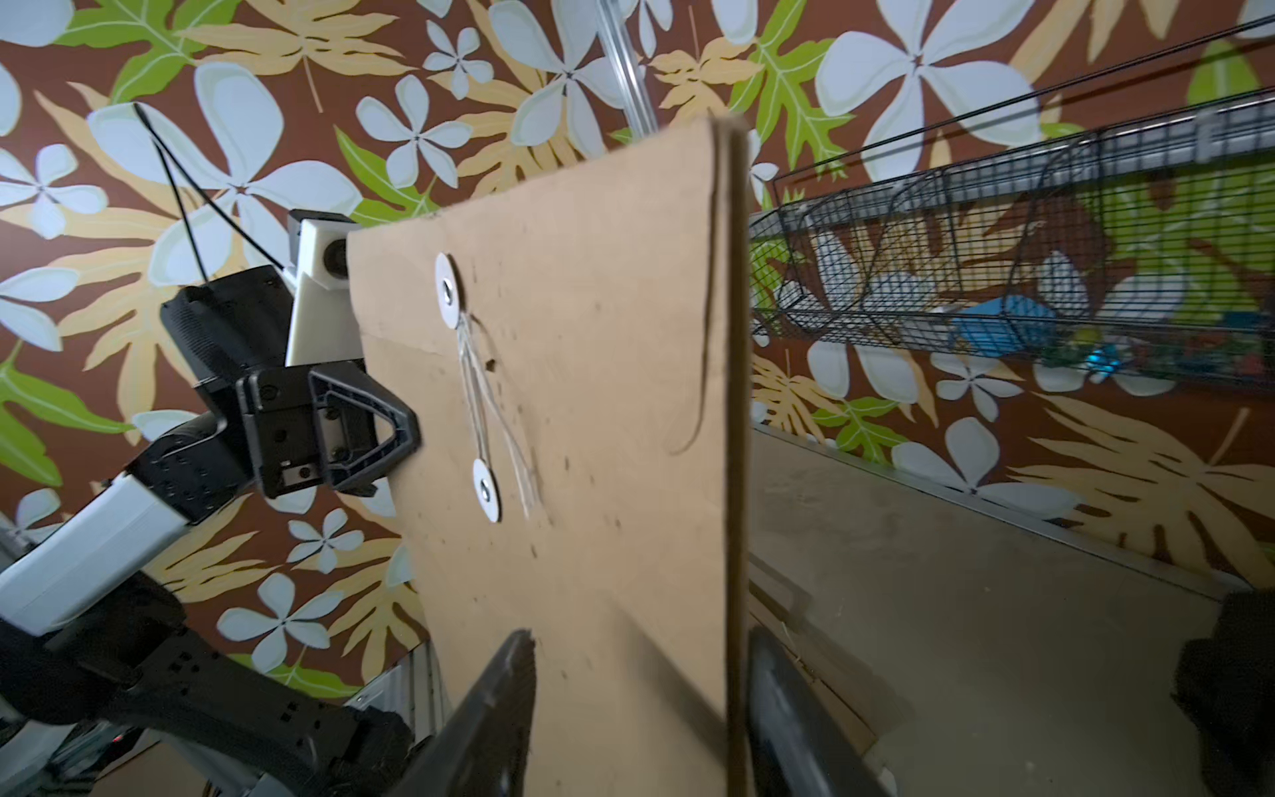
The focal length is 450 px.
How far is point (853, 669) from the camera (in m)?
0.478
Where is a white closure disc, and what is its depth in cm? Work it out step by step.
Location: (485, 485)
Edge pixels: (477, 459), (494, 522)
Size in the image = √((494 - 477)² + (522 - 459)²) = 65 px
Physical size ≈ 2.3 cm
Distance from the camera = focal length · physical size / size in the image = 450 · 2.3 / 65 = 15.9 cm
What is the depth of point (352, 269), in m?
0.231
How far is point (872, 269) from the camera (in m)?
0.581
